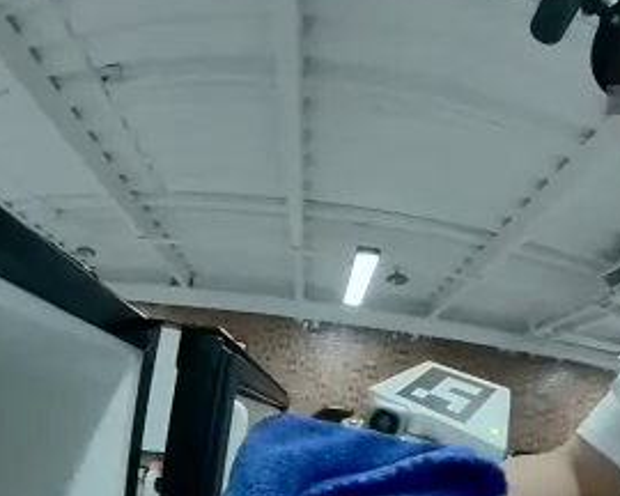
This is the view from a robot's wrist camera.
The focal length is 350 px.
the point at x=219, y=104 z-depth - 2.187 meters.
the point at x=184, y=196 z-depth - 3.044 meters.
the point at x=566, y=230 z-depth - 2.619 meters.
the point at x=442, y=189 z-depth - 2.597 meters.
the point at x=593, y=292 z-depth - 3.154 meters.
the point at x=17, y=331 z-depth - 0.124 meters.
